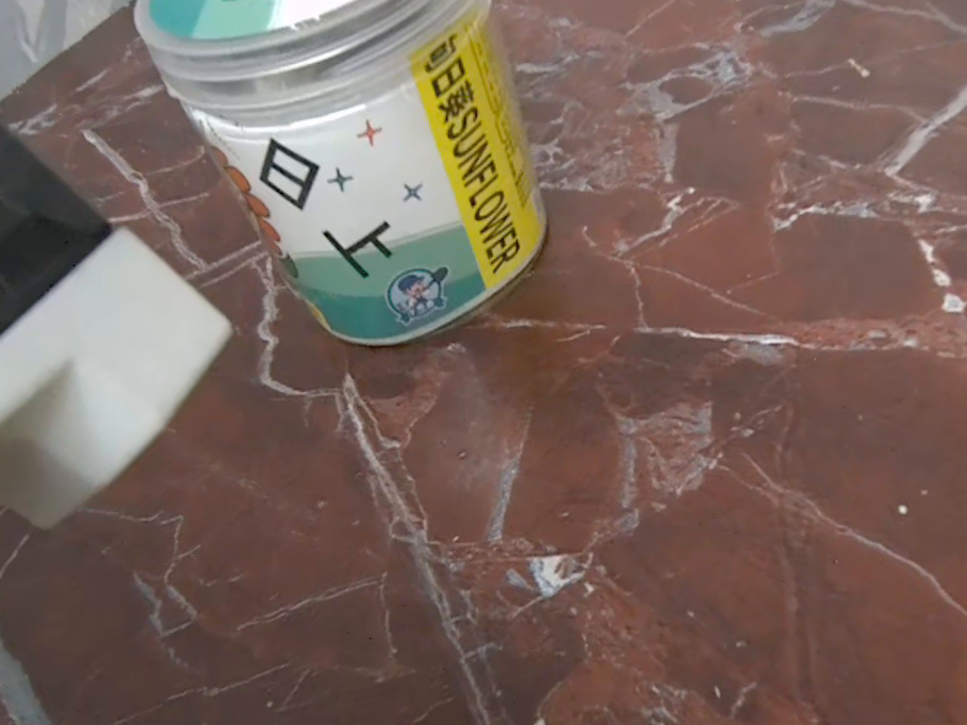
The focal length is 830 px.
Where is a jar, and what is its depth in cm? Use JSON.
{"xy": [317, 25], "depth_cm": 17.6}
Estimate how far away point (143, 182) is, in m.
0.32
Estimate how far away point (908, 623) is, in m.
0.16
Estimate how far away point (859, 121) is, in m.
0.27
